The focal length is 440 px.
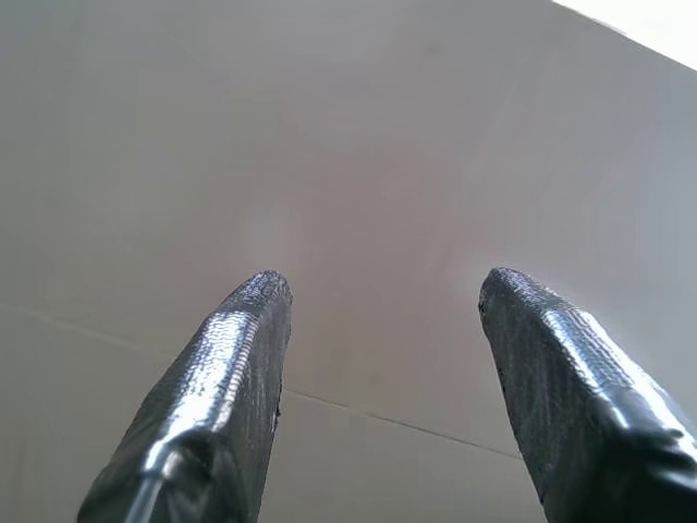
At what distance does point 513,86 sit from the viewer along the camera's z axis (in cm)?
21.7

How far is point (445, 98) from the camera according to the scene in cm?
21.9

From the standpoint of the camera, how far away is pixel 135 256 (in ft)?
0.839

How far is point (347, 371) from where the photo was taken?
0.288 m

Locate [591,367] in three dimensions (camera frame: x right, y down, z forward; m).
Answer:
(0.034, 0.016, 0.062)

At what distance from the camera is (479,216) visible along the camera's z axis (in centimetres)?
24.5

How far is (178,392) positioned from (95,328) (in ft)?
0.840

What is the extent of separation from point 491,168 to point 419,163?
0.038 metres

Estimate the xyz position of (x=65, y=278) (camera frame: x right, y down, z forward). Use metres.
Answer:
(-0.168, 0.014, 0.262)

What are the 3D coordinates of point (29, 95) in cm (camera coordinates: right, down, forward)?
(-15.7, -7.9, 21.8)

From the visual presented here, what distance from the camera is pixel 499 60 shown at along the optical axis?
0.212 m

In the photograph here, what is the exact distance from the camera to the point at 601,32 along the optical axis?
20.7cm

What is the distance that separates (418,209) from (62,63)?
19.1cm

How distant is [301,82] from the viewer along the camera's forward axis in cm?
21.6

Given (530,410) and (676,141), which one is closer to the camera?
(530,410)

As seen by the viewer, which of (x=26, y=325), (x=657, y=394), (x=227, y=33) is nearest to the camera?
(x=657, y=394)

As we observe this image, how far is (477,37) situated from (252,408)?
0.203m

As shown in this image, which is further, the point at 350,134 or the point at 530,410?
the point at 350,134

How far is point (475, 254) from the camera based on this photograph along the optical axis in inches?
10.02

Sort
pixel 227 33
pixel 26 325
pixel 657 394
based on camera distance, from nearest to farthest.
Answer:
pixel 657 394
pixel 227 33
pixel 26 325

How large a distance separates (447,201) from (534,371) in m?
0.176

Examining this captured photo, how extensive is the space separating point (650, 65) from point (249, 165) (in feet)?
0.668

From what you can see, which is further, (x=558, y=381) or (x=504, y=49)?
(x=504, y=49)
